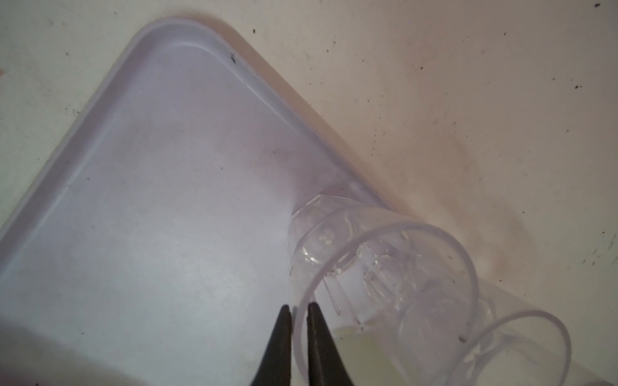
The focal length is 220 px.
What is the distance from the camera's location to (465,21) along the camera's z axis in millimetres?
163

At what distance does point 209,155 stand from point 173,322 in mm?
124

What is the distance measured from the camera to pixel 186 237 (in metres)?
0.155

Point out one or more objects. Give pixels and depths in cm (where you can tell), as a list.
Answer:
- tray [150,160]: 14.0 cm
- clear glass [385,267]

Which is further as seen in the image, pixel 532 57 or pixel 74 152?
pixel 532 57

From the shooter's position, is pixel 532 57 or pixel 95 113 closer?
pixel 95 113

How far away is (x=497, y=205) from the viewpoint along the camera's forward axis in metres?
0.204

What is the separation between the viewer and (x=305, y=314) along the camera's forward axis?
0.305 ft

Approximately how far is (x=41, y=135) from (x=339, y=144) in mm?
188

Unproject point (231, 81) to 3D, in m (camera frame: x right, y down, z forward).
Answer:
(-0.042, -0.067, 0.139)

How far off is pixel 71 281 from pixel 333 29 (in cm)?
24.0

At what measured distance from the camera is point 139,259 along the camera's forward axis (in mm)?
152

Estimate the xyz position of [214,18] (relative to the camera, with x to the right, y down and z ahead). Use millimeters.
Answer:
(-51, -101, 133)

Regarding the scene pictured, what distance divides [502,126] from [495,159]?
0.027 meters

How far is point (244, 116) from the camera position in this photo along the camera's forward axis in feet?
0.476

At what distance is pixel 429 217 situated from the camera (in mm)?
192

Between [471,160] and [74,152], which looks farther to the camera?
[471,160]

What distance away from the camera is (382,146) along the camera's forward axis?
171 mm
